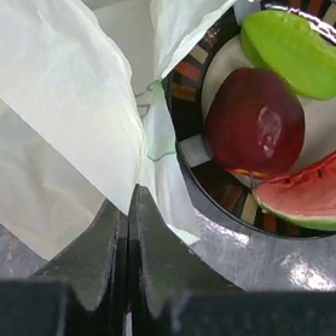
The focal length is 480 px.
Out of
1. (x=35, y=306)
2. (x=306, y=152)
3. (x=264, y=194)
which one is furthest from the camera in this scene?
(x=306, y=152)

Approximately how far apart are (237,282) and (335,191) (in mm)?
111

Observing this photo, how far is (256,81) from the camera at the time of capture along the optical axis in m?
0.366

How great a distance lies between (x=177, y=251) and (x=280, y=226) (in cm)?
31.2

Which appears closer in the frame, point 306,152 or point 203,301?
point 203,301

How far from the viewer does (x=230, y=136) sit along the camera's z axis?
0.352 m

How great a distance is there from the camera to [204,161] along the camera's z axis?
391 millimetres

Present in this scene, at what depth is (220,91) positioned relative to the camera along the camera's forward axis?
37.5 cm

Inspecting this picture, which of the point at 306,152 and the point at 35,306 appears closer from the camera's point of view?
the point at 35,306

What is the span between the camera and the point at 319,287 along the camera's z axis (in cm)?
42.5

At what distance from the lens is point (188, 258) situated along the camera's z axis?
3.71 inches

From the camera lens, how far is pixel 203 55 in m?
0.406

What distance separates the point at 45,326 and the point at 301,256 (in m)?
0.415

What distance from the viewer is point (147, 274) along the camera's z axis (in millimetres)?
84

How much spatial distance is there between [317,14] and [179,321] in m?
0.449

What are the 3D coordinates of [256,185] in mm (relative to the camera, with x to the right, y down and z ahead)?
(72, 14, 393)

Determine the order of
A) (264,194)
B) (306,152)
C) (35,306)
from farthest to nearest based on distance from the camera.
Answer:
(306,152) > (264,194) > (35,306)

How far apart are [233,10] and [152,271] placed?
36.7 cm

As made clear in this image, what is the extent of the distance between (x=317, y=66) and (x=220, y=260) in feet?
0.586

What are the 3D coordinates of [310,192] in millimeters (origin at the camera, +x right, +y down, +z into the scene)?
(109, 19, 376)

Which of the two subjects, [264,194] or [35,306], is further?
[264,194]

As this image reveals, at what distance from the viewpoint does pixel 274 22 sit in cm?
39.3

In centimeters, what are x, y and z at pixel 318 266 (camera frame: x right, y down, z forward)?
(13.0, 8.5, 42.7)
